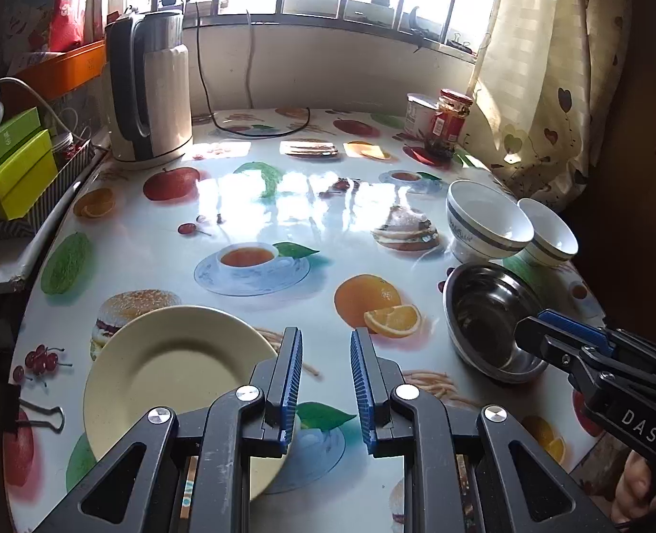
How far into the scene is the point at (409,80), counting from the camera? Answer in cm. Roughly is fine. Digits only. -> 61
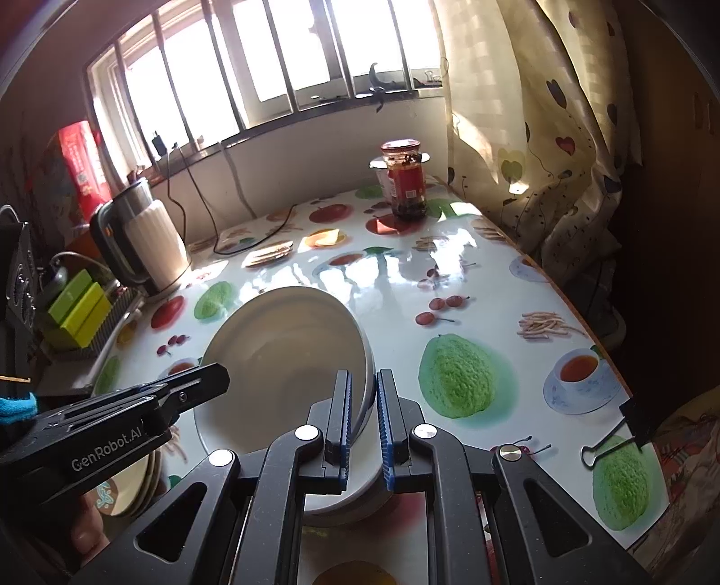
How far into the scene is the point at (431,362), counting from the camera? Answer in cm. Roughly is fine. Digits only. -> 25
